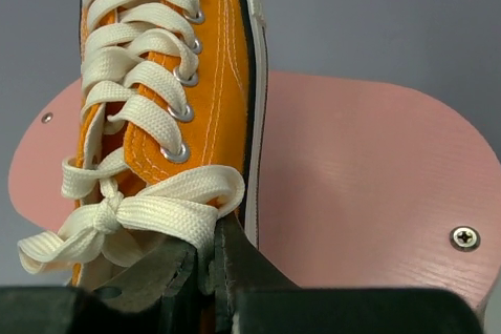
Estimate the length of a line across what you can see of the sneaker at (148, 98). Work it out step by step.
Physical size ≈ 7.1 cm
Endpoints: (82, 82), (262, 126)
Apparent size = sqrt((262 - 82)^2 + (126 - 82)^2) = 185 px
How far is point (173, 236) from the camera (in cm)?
11.1
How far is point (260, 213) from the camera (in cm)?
24.4
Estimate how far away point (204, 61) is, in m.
0.15
